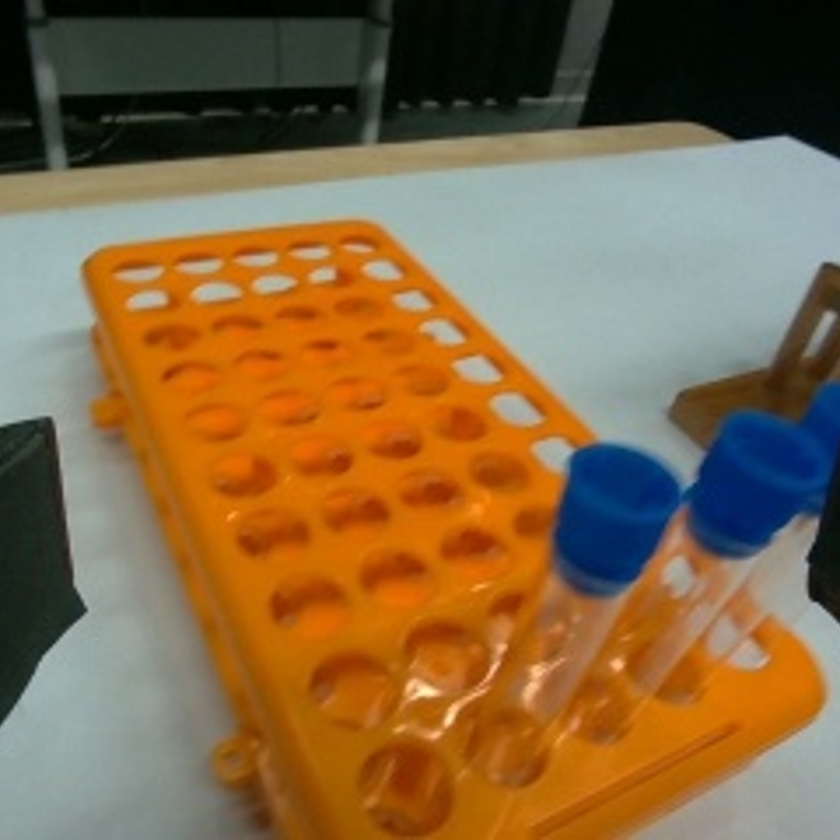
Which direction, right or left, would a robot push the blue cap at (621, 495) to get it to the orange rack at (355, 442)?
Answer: left
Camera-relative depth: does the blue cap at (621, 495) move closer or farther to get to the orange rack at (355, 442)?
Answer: farther
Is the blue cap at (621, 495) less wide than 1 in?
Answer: yep
